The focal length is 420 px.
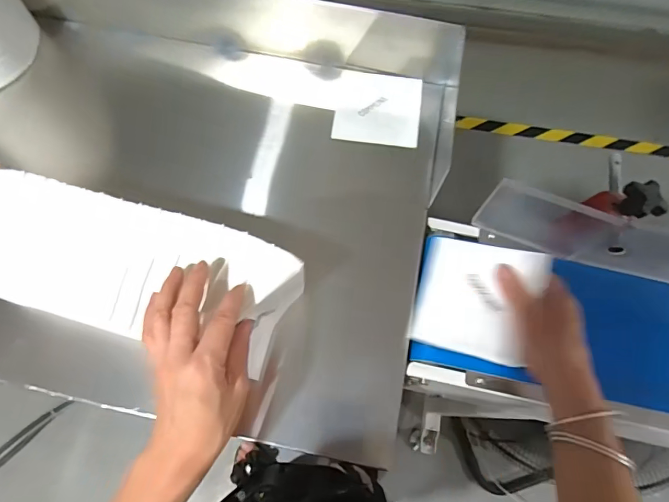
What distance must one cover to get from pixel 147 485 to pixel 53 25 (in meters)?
0.699

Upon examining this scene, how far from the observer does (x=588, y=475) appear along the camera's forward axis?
1.122 feet

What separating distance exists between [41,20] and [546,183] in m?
1.529

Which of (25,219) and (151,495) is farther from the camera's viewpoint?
(25,219)

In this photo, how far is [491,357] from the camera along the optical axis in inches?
17.31

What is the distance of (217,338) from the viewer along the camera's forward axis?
1.041 feet

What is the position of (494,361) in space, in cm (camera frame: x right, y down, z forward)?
(16.8, 11.6, 43.9)

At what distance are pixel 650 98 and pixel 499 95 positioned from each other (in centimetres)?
62.2

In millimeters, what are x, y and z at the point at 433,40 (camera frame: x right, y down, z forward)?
(135, -288, 572)

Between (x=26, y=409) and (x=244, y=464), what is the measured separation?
1509mm

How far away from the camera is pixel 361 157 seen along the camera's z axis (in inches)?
23.05

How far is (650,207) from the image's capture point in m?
0.436

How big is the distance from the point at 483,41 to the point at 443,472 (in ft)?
5.812

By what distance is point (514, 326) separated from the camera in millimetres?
428

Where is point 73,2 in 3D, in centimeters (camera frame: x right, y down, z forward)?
(-38.6, -36.8, 61.9)

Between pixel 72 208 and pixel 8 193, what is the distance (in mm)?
62

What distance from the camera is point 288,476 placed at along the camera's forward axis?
431 millimetres

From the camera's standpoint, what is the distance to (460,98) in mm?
2058

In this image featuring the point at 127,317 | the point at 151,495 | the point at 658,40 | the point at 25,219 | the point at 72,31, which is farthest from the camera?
the point at 658,40

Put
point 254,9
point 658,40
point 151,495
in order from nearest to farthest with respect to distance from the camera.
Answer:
point 151,495 < point 254,9 < point 658,40

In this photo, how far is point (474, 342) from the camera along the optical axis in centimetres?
44.8

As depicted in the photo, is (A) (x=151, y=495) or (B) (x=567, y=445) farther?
(B) (x=567, y=445)

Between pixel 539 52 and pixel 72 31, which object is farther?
pixel 539 52
